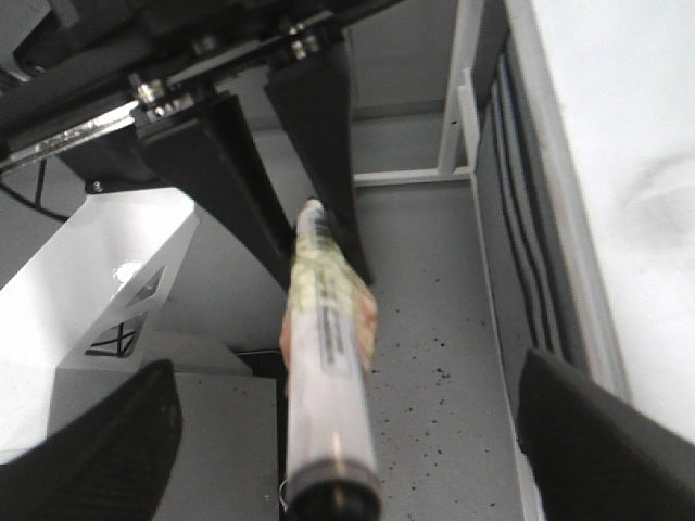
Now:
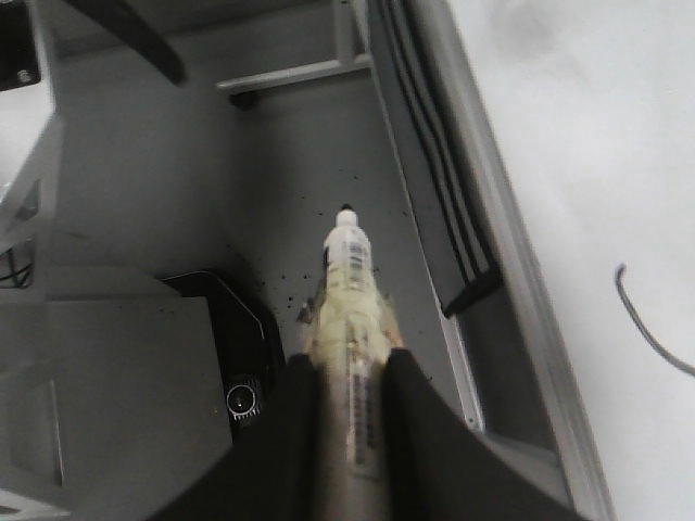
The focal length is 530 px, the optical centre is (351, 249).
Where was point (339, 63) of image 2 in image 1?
[438, 172]
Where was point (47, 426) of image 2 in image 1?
hidden
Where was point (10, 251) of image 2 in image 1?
[122, 324]
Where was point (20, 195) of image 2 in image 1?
[144, 278]
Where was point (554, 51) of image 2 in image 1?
[684, 249]
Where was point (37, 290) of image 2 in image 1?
[135, 360]
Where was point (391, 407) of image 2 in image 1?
on the gripper
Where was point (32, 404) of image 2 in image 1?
hidden
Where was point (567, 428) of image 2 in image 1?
out of view
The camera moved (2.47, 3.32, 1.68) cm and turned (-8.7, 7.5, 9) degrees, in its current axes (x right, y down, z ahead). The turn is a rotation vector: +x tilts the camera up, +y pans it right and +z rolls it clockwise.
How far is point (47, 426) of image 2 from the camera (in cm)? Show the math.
Same point in image 1: hidden, so can't triangulate
Estimated depth: about 51.4 cm
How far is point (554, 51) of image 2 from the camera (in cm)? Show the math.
Same point in image 1: (684, 249)
Lens distortion: small
With the camera's turn undone = (684, 249) rotated by (8.7, -7.5, -9) degrees = (589, 126)
Shift in y = 126 - 51 = 75 px
Pixels from centre = 126 - 249 = -123 px
Depth = (focal length * move down - pixels from centre * move ahead) / shift = (530 * 3.32 - (-123) * 1.68) / 75 = (1759.6 - (-206.64)) / 75 = 1966.24 / 75 = 26.2 cm
